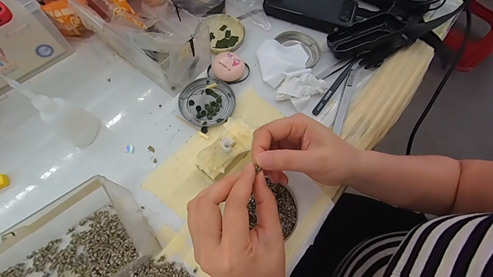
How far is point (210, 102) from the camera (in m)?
0.326
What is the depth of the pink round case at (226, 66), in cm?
34.4
